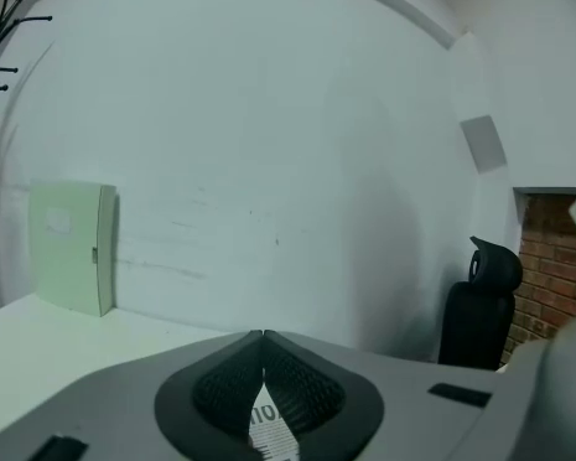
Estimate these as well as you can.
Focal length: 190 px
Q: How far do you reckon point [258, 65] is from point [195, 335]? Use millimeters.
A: 704 millimeters.
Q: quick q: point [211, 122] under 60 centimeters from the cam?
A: Yes.
